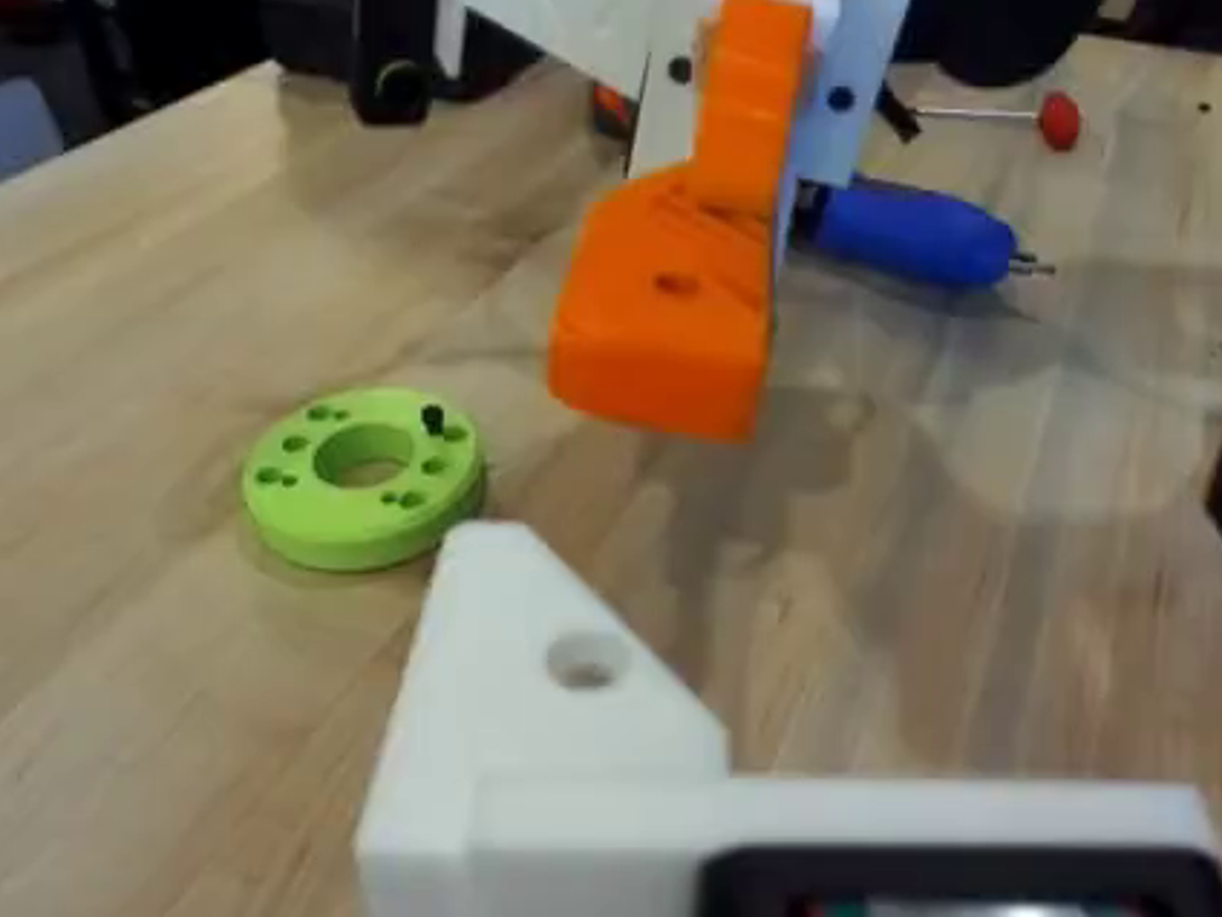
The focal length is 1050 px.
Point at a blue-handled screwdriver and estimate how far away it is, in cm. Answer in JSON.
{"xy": [920, 232], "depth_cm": 53.2}
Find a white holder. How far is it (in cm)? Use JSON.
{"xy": [543, 716], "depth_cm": 11.4}
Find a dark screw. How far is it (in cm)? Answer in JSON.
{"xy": [433, 419], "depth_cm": 41.1}
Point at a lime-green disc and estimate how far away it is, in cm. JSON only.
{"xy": [364, 480], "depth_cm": 41.7}
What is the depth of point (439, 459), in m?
0.402
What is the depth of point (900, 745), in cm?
33.3
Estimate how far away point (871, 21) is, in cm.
29.0
